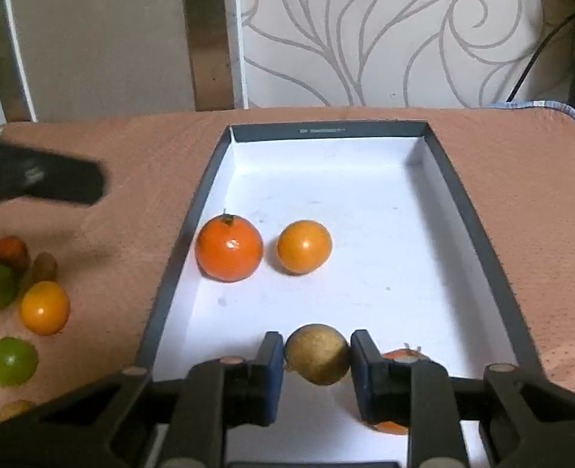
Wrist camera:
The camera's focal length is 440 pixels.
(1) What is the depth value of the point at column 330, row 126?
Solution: 36.1 cm
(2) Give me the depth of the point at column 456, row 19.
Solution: 51.8 cm
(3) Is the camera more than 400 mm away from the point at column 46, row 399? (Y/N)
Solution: N
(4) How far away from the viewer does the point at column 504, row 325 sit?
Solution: 19.6 cm
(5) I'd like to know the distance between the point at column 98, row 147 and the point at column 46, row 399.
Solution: 32.2 cm
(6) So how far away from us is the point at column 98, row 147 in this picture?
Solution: 45.5 cm
